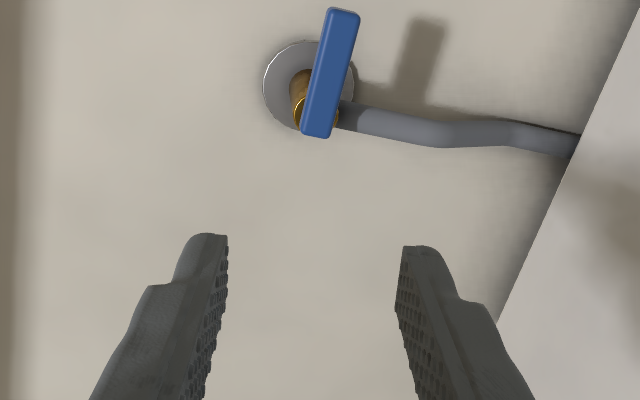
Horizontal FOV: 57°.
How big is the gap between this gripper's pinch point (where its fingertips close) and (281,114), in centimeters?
21.0

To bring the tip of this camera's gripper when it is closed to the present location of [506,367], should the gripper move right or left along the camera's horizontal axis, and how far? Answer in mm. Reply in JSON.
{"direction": "right", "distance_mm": 37}

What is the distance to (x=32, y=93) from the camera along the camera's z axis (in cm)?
34.5

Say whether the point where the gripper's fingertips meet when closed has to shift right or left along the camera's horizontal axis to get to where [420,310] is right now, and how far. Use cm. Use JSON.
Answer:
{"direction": "right", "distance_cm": 2.5}

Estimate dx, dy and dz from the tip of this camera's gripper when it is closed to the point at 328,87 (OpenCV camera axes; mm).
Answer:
(6, -74, 121)

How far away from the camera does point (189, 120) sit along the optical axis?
0.361 metres

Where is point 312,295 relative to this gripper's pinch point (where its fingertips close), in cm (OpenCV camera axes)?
(-0.4, 5.0, 26.3)

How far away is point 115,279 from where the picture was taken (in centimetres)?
40.5

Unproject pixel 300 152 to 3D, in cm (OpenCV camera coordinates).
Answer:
(-1.3, -3.1, 37.7)

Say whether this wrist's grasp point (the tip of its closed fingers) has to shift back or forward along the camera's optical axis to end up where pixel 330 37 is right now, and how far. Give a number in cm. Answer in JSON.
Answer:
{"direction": "forward", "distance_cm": 11.1}

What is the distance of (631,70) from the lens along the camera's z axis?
32.8 cm

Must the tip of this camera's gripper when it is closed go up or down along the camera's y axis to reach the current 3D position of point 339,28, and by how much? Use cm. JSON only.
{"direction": "up", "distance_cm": 10.0}

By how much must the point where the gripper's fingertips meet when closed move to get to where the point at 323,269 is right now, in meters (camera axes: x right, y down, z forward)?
(0.004, 0.030, 0.254)

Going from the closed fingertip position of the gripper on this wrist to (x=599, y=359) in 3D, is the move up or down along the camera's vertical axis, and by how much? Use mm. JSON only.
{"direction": "down", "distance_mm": 65}

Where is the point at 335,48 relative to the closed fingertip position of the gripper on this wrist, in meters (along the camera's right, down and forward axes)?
(0.009, -0.091, 0.114)

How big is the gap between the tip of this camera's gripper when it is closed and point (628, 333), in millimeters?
210

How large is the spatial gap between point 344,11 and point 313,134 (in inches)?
2.39

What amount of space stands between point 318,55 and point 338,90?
0.019 m

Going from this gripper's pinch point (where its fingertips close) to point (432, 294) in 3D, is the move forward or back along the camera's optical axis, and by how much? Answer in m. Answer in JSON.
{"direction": "back", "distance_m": 0.027}

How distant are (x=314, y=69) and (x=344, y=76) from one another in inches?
0.59
